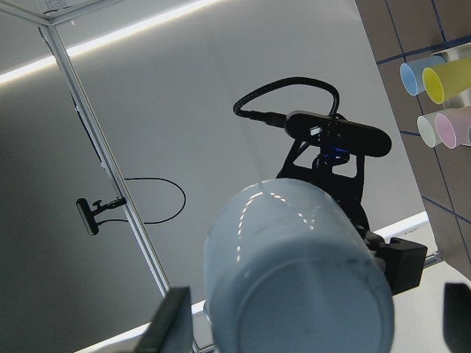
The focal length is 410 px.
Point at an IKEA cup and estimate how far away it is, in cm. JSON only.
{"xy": [444, 80], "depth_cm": 78.1}
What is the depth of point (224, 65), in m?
2.394
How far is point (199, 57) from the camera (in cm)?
237.7
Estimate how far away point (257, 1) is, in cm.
234.9
